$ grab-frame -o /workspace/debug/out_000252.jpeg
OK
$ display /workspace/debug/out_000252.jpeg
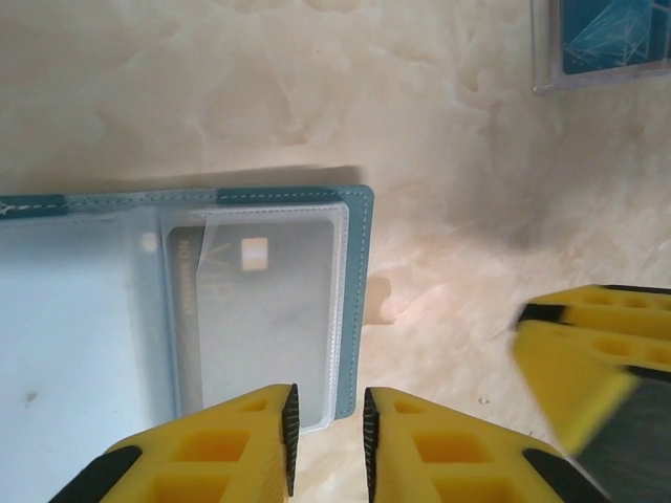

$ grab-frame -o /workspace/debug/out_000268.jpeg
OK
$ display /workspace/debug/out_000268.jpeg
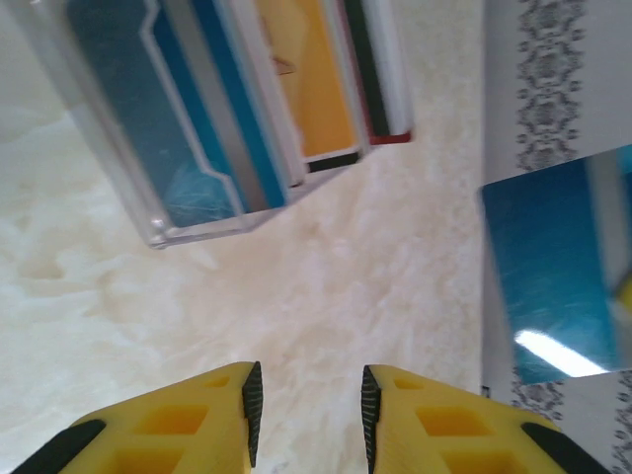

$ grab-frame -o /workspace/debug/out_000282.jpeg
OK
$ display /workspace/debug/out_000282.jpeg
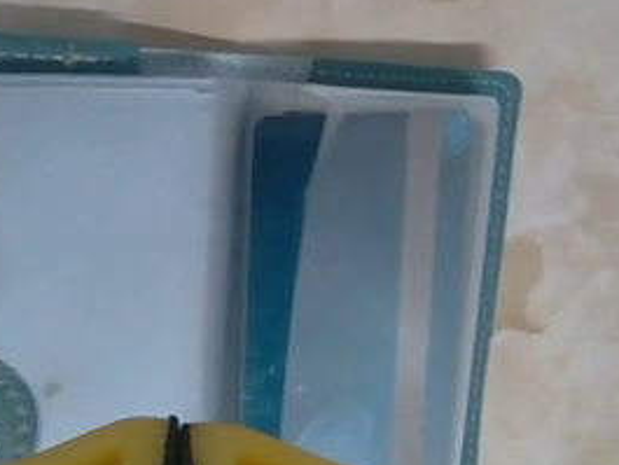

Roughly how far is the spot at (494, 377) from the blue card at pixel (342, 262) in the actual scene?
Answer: approximately 8.0cm
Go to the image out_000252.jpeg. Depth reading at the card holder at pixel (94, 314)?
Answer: approximately 11.8cm
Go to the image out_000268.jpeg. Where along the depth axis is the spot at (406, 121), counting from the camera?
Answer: approximately 16.6cm
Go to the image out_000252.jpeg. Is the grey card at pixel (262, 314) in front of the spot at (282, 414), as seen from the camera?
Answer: no
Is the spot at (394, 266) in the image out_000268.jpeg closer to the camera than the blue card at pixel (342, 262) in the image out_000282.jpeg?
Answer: no
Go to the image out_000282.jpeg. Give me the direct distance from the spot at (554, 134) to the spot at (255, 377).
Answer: approximately 11.2cm
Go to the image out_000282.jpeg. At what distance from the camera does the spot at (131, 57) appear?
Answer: approximately 15.0cm
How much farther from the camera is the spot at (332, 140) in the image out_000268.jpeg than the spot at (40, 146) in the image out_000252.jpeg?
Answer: 5.3cm
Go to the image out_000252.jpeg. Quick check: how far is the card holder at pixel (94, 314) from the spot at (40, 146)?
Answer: approximately 4.8cm
